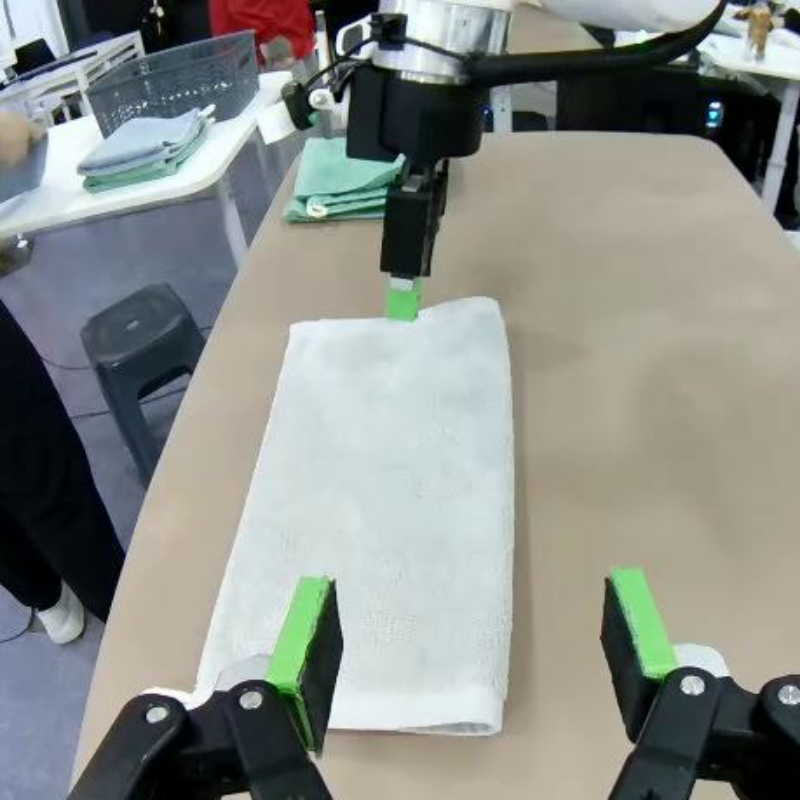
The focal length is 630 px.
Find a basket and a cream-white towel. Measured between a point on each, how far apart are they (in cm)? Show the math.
Basket: pixel (180, 81), depth ≈ 90.9 cm
Cream-white towel: pixel (384, 487), depth ≈ 42.3 cm
Difference in the image plane ≈ 79.0 cm
Depth difference = 90.9 - 42.3 = 48.6 cm
Straight-line distance = sqrt(difference in the image plane^2 + depth difference^2) = sqrt(79.0^2 + 48.6^2) = 92.8 cm
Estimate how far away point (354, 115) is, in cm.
38.1
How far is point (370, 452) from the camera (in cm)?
44.4
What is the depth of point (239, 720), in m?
0.092
